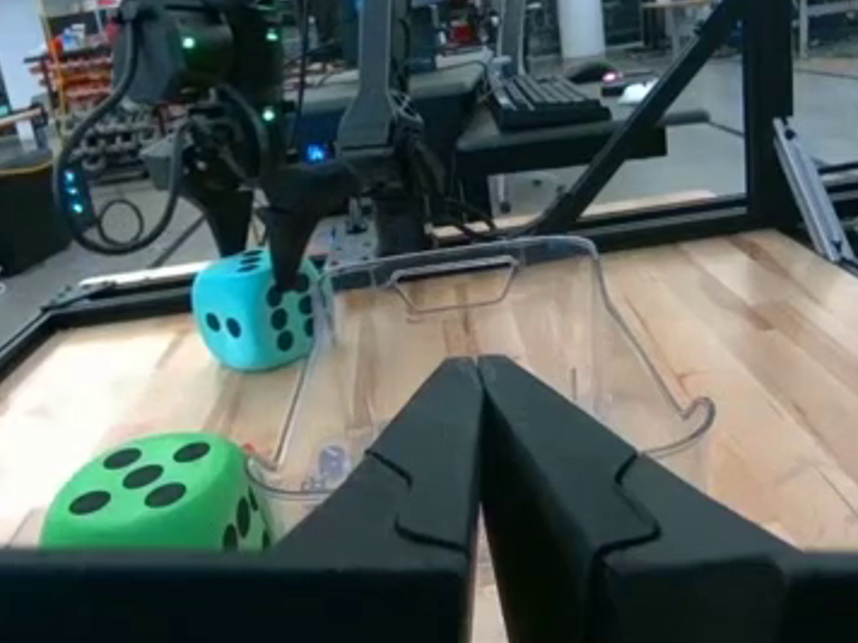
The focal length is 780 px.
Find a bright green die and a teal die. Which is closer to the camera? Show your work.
Bright green die: at (162, 494), depth: about 31.8 cm
Teal die: at (251, 316), depth: about 60.6 cm
Depths: 31.8 < 60.6
Answer: bright green die
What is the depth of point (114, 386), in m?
0.633
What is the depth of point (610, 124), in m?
0.968
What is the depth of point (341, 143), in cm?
72.3
